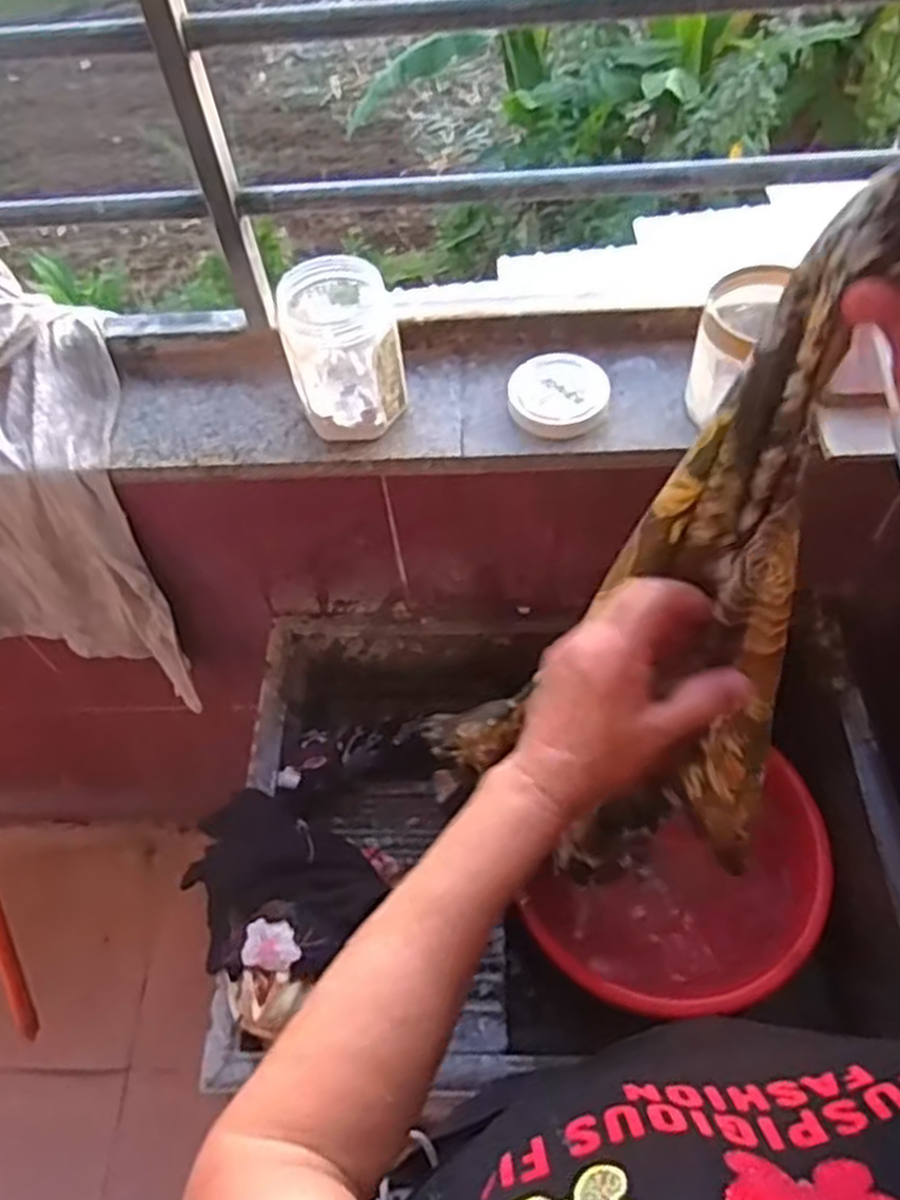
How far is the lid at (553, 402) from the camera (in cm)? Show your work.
Endpoints: (506, 395), (611, 395)
True size: about 9.0 cm
Size in the image = 611 - 506 = 105 px
Focal length: about 840 px
Depth = focal length * true size / size in the image = 840 * 9.0 / 105 = 72.0 cm
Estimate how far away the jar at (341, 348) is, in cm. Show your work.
Endpoints: (324, 255), (362, 442)
True size: about 15.9 cm
Size in the image = sqrt((362 - 324)^2 + (442 - 255)^2) = 191 px
Depth = focal length * true size / size in the image = 840 * 15.9 / 191 = 69.9 cm
